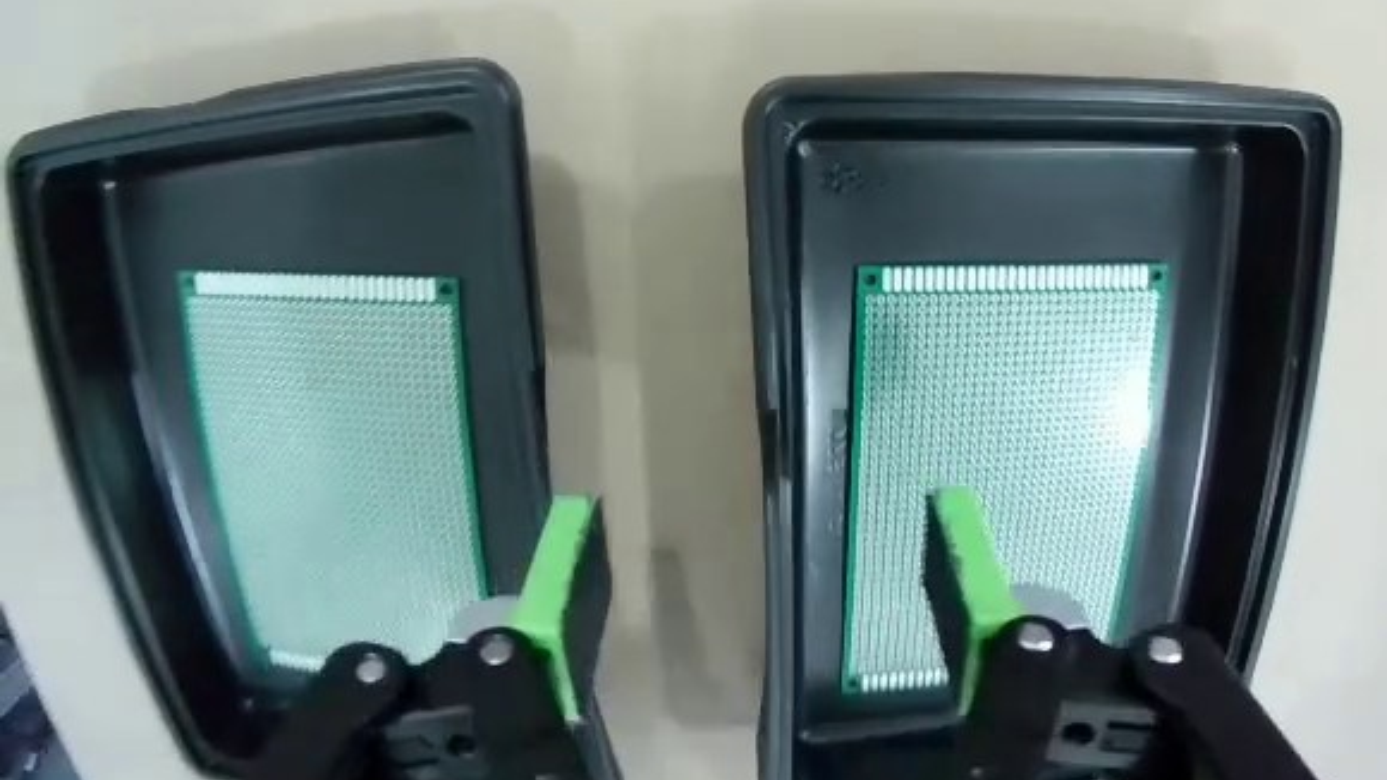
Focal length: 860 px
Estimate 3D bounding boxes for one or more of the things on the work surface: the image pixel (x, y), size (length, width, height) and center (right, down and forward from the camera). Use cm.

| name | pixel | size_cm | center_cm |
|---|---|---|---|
| black plastic tray | [410, 168] | [18.4, 13.8, 3.0] | [-9.6, 2.4, 19.9] |

